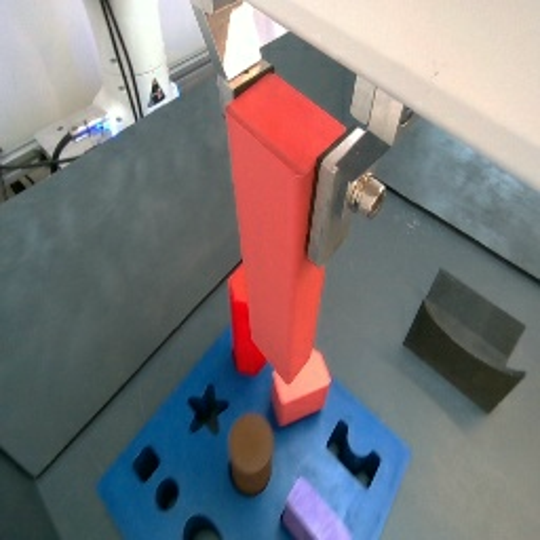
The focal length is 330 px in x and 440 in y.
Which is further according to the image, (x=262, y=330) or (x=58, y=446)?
(x=58, y=446)

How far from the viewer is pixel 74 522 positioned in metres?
0.348

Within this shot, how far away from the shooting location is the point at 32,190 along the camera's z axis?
37.1 centimetres

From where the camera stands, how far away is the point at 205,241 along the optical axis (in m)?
0.496

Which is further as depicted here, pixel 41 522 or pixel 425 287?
pixel 425 287

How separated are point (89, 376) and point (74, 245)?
120mm

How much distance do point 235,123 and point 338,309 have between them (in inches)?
15.74

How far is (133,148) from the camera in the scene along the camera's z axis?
440 millimetres

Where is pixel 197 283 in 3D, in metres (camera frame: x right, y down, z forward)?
(-0.098, 0.013, 0.488)

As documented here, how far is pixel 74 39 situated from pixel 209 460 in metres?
0.832

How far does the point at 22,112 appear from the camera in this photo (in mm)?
767

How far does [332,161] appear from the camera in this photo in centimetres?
10.6

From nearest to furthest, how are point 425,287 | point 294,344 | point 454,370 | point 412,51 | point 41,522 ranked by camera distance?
point 412,51
point 294,344
point 41,522
point 454,370
point 425,287

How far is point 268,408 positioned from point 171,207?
0.249 metres

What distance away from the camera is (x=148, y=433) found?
34.7 cm

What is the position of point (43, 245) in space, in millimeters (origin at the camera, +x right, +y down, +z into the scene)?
(-253, -23, 376)

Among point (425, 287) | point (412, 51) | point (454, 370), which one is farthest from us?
point (425, 287)

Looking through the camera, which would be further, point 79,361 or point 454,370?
point 454,370

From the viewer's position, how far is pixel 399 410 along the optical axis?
1.370ft

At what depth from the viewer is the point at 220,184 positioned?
0.513 metres

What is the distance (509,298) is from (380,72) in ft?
1.858

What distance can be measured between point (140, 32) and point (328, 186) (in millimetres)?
540

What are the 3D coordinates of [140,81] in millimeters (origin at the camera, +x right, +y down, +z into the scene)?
(-210, -245, 559)
